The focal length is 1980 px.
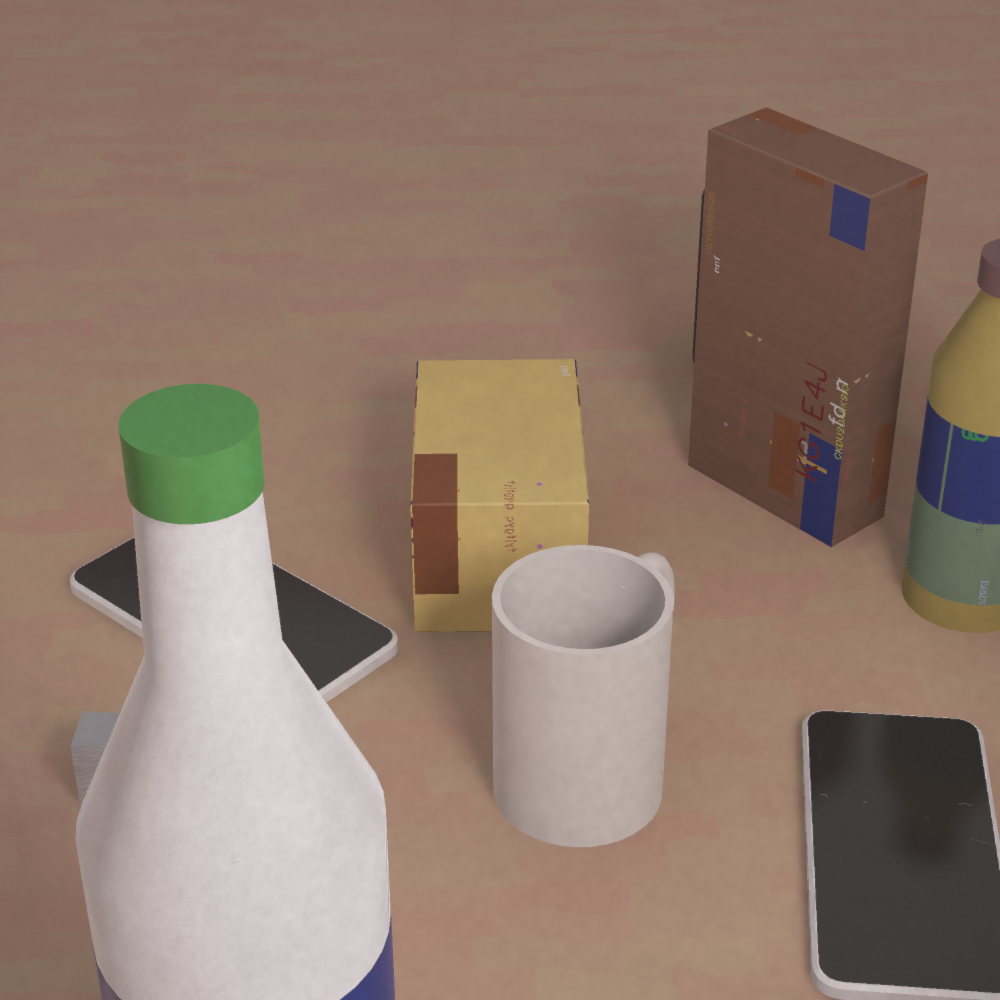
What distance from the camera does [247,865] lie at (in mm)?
455

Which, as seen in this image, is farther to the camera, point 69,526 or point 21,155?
point 21,155

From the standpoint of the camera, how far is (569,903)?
0.718m

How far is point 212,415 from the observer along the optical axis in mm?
425

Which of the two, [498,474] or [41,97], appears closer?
[498,474]

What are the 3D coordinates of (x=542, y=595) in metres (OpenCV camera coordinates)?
(0.016, 0.036, 0.750)

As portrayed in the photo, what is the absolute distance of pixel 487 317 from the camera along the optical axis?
1.081 m

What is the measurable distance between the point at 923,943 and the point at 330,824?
303 mm

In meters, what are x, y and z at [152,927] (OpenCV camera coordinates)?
(-0.081, 0.100, 0.461)

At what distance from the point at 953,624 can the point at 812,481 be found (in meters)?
0.093

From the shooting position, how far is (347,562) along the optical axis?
893mm

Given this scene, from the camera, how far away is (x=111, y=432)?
3.230ft

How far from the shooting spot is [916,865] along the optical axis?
0.722m

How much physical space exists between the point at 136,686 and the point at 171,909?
52mm

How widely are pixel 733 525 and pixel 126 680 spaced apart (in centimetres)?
28.6

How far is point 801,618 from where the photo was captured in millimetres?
858

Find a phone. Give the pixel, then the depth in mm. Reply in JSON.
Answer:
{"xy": [900, 858], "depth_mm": 725}

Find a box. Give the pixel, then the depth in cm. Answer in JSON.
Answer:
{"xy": [802, 320], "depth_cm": 85.9}
